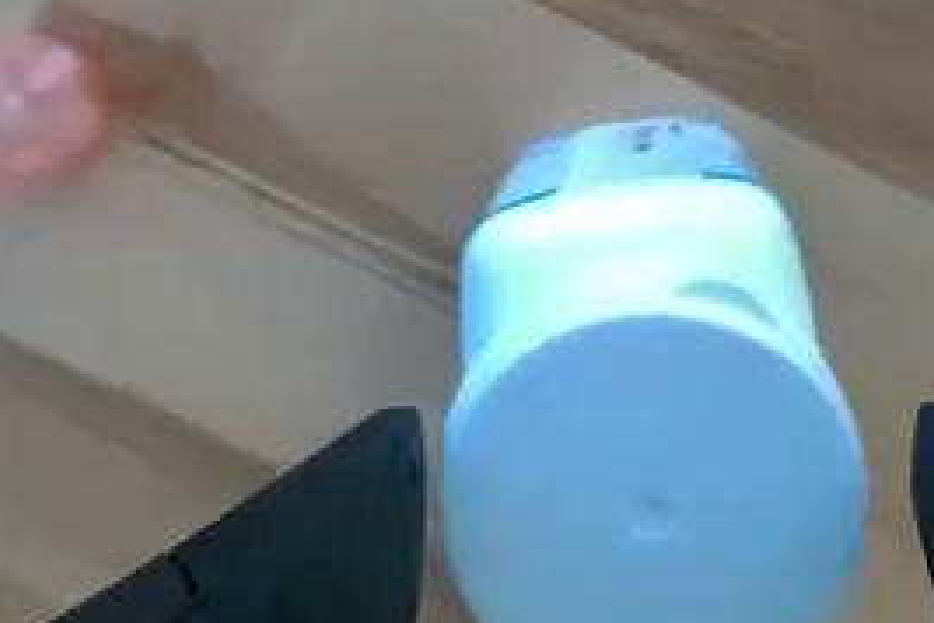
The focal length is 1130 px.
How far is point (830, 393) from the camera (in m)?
0.097
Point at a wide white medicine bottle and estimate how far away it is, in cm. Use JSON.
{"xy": [659, 467], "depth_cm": 9.8}
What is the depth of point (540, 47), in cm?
17.5
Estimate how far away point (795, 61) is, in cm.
17.5
